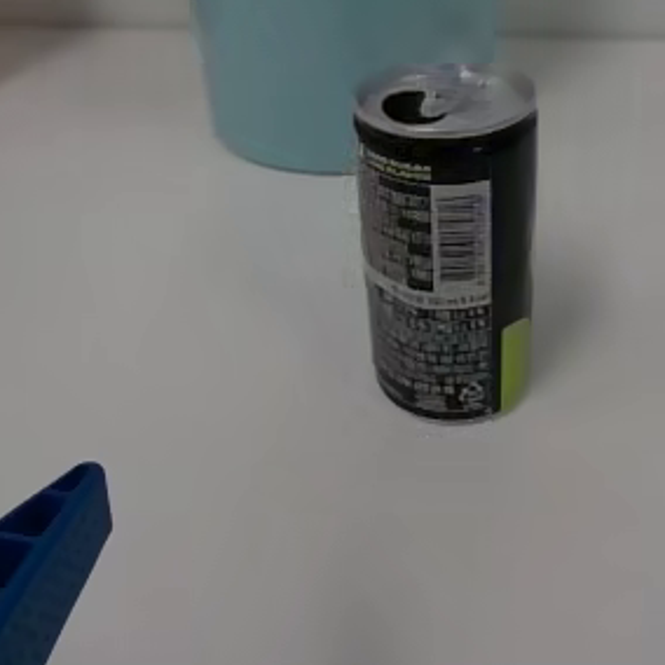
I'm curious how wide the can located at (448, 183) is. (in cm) 4.9 cm.
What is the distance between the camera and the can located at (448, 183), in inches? 9.7 in.
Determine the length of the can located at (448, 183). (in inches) 4.3 in.
